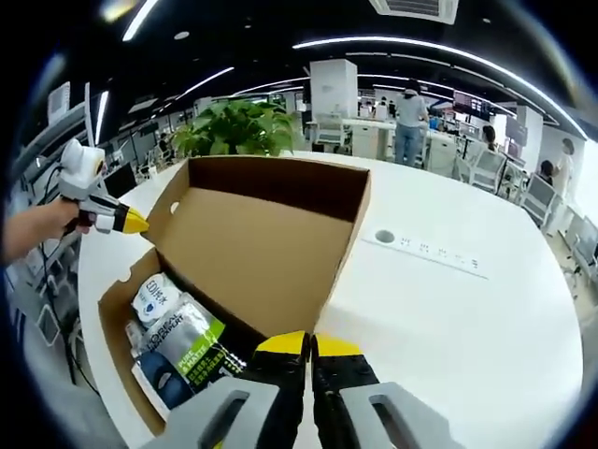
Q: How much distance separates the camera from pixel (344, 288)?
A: 29.5 centimetres
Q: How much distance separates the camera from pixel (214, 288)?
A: 18.9 centimetres
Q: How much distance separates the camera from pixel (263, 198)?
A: 22.0 centimetres
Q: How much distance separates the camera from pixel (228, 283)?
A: 18.5 centimetres
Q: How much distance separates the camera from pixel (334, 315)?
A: 25.8 centimetres
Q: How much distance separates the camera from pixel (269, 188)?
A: 21.9 centimetres
